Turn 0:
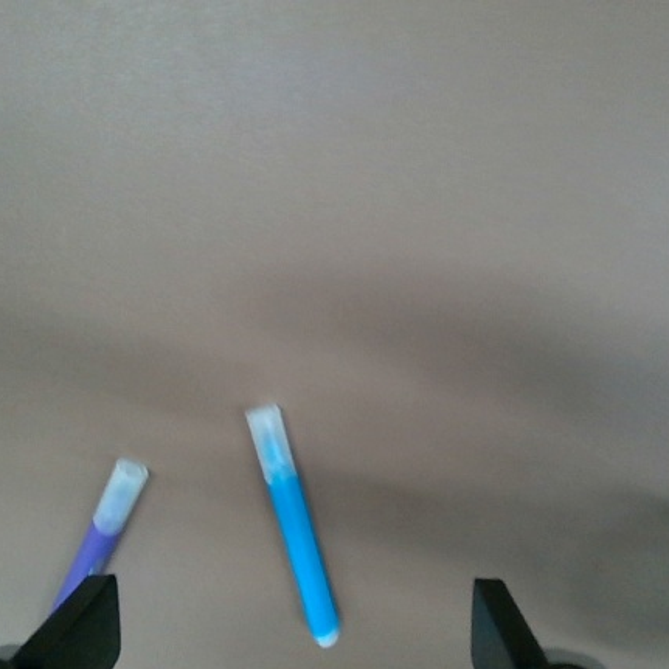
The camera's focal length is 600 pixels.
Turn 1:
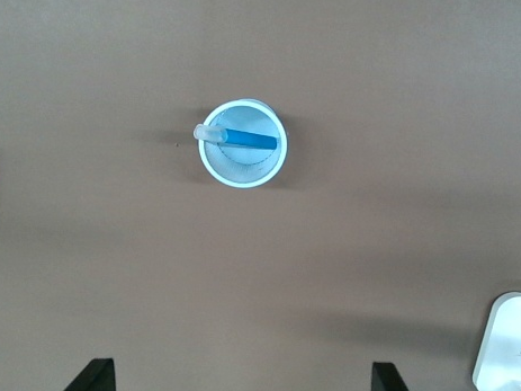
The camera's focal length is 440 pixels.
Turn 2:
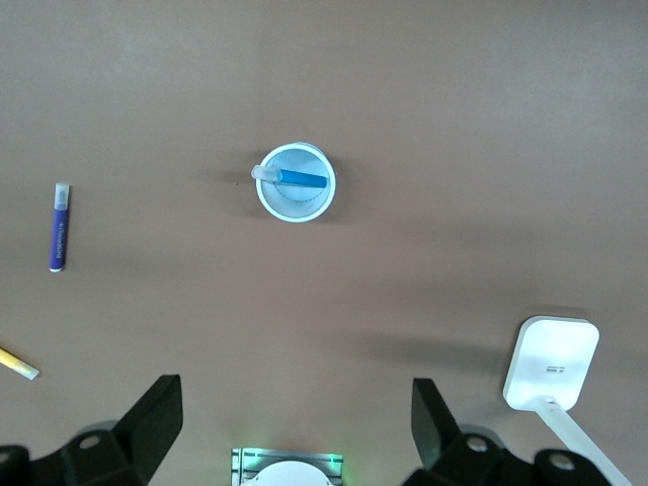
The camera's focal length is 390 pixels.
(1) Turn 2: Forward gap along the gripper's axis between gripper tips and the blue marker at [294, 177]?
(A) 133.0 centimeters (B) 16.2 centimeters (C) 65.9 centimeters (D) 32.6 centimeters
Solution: (D)
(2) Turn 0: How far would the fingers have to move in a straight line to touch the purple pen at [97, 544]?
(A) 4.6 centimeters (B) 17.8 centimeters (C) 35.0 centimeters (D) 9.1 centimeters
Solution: (B)
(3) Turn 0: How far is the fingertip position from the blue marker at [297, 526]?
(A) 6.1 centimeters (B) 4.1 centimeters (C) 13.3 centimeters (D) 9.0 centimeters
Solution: (C)
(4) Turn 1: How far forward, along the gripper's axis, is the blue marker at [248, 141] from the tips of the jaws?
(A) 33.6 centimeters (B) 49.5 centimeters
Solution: (A)
